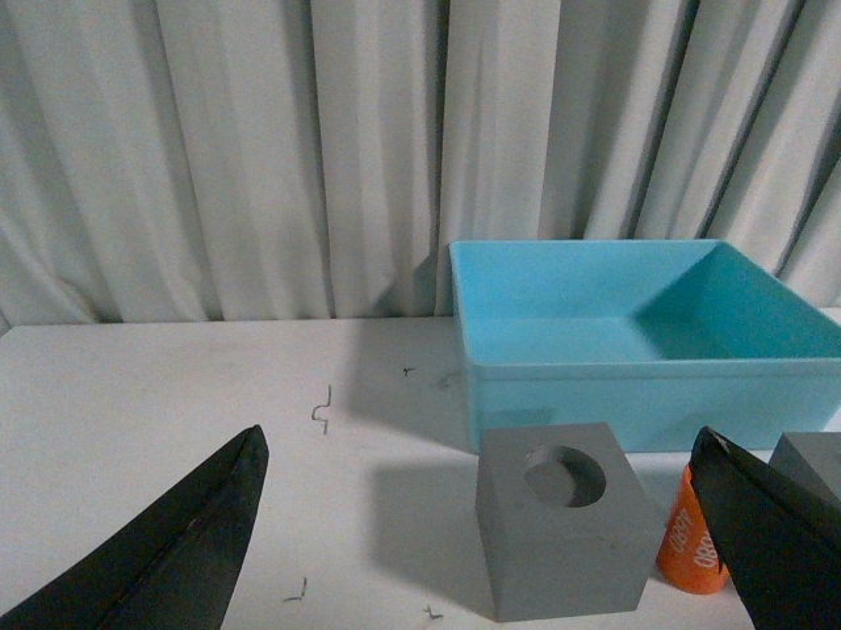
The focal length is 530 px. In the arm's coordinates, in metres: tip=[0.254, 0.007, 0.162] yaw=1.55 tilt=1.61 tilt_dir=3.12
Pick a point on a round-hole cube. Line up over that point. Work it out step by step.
Round-hole cube: pixel (561, 537)
Going straight down, the gripper lands: below the image
Error right in the image ≈ 0.073 m
Error up in the image ≈ 0.118 m
Image right, in the arm's axes = (cos(yaw), sin(yaw)) = (cos(1.55), sin(1.55)) = (0.021, 1.000)
Image up, in the arm's axes = (-sin(yaw), cos(yaw)) = (-1.000, 0.021)
Move = error right × image right + error up × image up = 0.073 × (0.021, 1.000) + 0.118 × (-1.000, 0.021) = (-0.116, 0.075) m
Goal = tip + move = (0.254, 0.007) + (-0.116, 0.075) = (0.138, 0.082) m
Length of the move = √((-0.116)² + 0.075²) = 0.138 m
Lined up before moving (within 0.02 m)? 0.138 ≥ 0.02, so no
